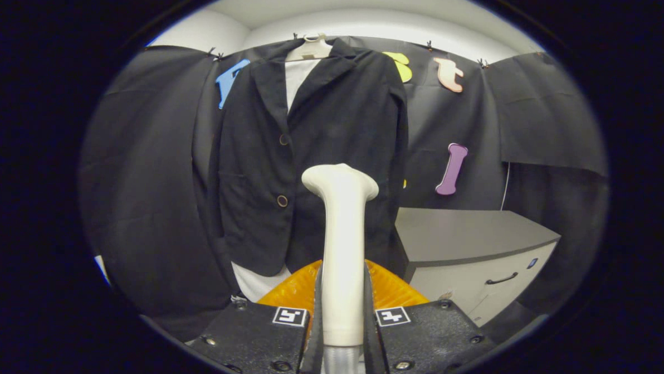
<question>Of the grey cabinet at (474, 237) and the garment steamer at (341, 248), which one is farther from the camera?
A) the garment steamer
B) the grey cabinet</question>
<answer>B</answer>
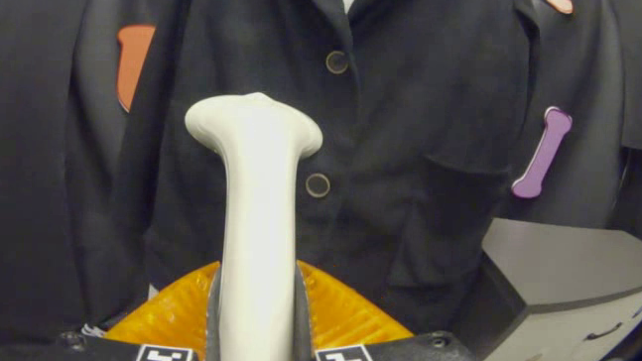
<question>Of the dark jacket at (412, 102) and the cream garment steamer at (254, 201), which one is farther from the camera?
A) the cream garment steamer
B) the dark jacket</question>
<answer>B</answer>
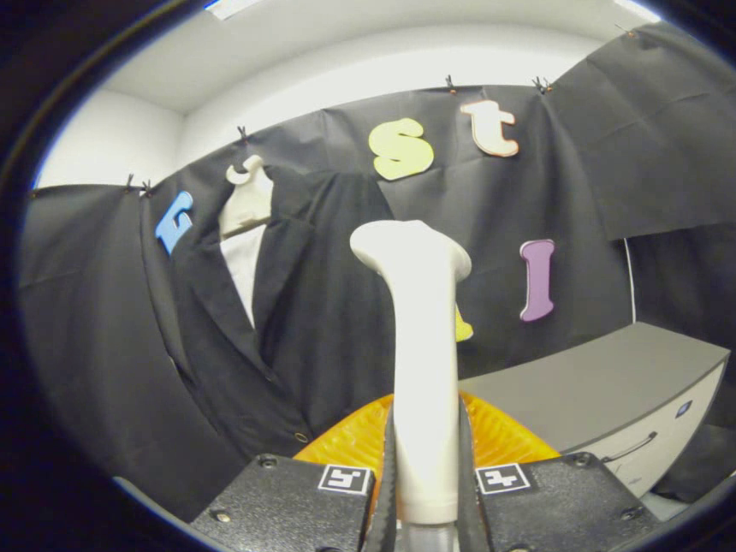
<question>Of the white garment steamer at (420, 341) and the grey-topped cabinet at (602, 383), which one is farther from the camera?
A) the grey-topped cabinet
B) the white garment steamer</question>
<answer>A</answer>
